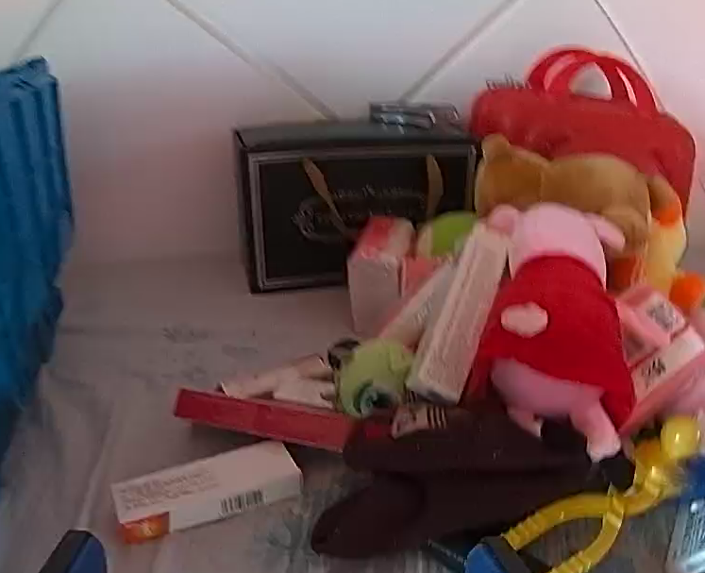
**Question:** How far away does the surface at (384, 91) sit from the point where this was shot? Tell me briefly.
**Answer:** Roughly 72.4 centimetres from the viewpoint.

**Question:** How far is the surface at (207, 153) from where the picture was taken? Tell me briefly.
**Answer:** About 71.5 centimetres from the camera.

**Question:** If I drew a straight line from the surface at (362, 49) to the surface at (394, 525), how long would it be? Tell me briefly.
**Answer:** Approximately 57.7 centimetres.

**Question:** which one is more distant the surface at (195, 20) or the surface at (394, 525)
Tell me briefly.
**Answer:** the surface at (195, 20)

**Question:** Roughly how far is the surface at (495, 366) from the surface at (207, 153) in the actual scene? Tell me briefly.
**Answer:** Close to 51.4 centimetres.

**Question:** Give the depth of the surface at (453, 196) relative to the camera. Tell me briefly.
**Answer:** 66.0 centimetres or so.

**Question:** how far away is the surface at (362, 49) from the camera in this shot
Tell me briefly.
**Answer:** About 69.5 centimetres from the camera.

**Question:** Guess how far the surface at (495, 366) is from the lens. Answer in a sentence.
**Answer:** That's 33.2 centimetres.

